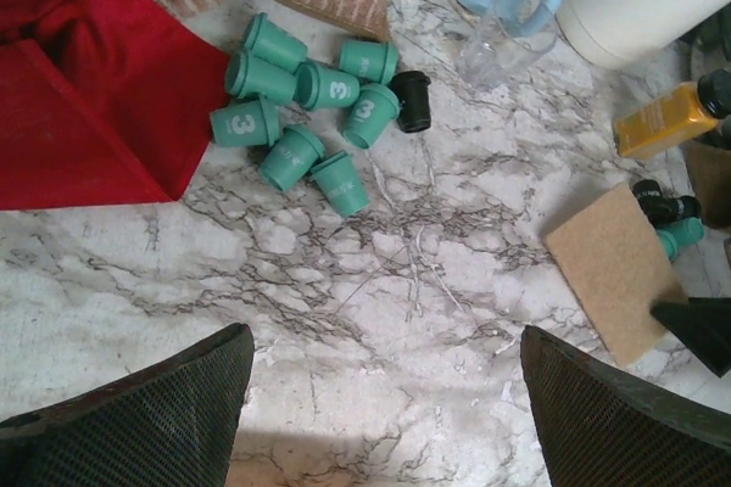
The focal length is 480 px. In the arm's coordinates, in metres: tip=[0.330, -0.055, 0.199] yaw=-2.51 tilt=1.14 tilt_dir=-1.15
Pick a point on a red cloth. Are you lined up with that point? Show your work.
Red cloth: pixel (110, 87)
Going straight down, the gripper lands at: (265, 359)
Offset right in the image: about -0.111 m
Offset up in the image: about 0.174 m
Image right, in the arm's axes = (cos(yaw), sin(yaw)) = (cos(-2.51), sin(-2.51)) = (-0.807, -0.590)
Image up, in the arm's axes = (-sin(yaw), cos(yaw)) = (0.590, -0.807)
Move = offset right * image right + offset up * image up = -0.111 * (-0.807, -0.590) + 0.174 * (0.590, -0.807) = (0.192, -0.075) m
Goal = tip + move = (0.330, -0.055) + (0.192, -0.075) = (0.522, -0.130) m
Length of the move = sqrt(0.192^2 + (-0.075)^2) = 0.206 m
Lined up (within 0.02 m)? 0.206 >= 0.02, so no
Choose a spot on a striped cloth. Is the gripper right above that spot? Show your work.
Striped cloth: pixel (353, 6)
Going straight down, the gripper lands at: (265, 359)
Offset right in the image: about 0.054 m
Offset up in the image: about 0.286 m
Image right, in the arm's axes = (cos(yaw), sin(yaw)) = (cos(-2.51), sin(-2.51)) = (-0.807, -0.590)
Image up, in the arm's axes = (-sin(yaw), cos(yaw)) = (0.590, -0.807)
Move = offset right * image right + offset up * image up = 0.054 * (-0.807, -0.590) + 0.286 * (0.590, -0.807) = (0.125, -0.263) m
Goal = tip + move = (0.330, -0.055) + (0.125, -0.263) = (0.455, -0.318) m
Length of the move = sqrt(0.125^2 + (-0.263)^2) = 0.291 m
Lined up (within 0.02 m)? 0.291 >= 0.02, so no
